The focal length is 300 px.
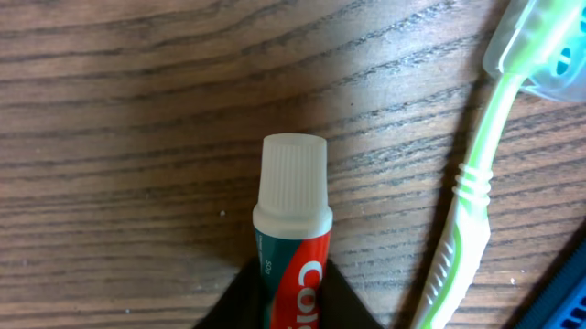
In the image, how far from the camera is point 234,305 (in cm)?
6.3

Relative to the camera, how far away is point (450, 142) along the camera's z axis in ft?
0.284

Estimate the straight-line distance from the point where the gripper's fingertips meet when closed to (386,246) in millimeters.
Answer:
32

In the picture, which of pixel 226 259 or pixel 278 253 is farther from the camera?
pixel 226 259

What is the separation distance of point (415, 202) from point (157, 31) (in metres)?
0.091

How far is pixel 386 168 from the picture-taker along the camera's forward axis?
0.295ft

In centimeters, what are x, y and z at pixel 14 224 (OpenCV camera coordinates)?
(-9.8, 2.1, 10.2)

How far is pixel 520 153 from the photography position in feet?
0.283

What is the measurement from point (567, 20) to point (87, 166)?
0.138 metres

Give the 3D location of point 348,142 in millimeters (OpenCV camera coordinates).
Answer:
(16, -7, 88)

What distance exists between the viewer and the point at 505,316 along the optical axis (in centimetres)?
10.1

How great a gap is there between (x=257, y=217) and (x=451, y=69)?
0.066 meters

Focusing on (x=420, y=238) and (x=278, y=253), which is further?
(x=420, y=238)

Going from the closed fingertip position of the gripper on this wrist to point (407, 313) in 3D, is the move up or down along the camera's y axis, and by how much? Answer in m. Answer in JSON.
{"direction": "down", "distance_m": 0.018}

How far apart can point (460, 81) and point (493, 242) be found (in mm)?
52

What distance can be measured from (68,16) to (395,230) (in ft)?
0.380

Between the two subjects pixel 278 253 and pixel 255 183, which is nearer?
pixel 278 253

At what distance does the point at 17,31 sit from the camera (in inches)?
3.36

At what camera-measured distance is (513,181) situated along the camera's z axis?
3.49 inches

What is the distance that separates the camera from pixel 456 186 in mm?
87

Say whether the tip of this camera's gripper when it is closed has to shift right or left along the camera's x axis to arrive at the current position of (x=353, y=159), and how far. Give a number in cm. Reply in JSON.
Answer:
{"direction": "right", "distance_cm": 1.9}

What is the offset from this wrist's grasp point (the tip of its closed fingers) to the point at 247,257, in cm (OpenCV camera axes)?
(-1.5, -0.3, 0.5)

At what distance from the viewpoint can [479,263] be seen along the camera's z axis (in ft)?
0.316

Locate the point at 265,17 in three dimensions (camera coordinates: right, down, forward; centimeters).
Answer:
(-0.8, -4.0, 8.1)

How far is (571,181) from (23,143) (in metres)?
0.170
